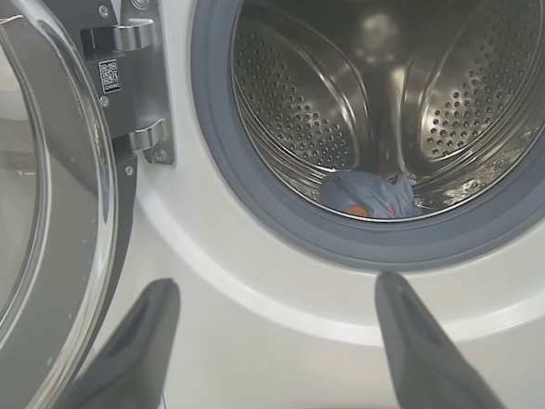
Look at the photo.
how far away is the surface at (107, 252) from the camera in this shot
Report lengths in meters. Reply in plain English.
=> The surface at (107, 252) lies at roughly 0.233 m from the camera.
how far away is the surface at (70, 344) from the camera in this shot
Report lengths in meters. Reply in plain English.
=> The surface at (70, 344) lies at roughly 0.226 m from the camera.
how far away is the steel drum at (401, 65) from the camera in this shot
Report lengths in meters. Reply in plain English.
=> The steel drum at (401, 65) lies at roughly 0.666 m from the camera.
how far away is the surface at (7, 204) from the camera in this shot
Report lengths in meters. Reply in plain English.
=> The surface at (7, 204) lies at roughly 0.274 m from the camera.
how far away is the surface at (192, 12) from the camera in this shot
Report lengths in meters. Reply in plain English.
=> The surface at (192, 12) lies at roughly 0.347 m from the camera.
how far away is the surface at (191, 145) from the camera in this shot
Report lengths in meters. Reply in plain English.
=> The surface at (191, 145) lies at roughly 0.391 m from the camera.
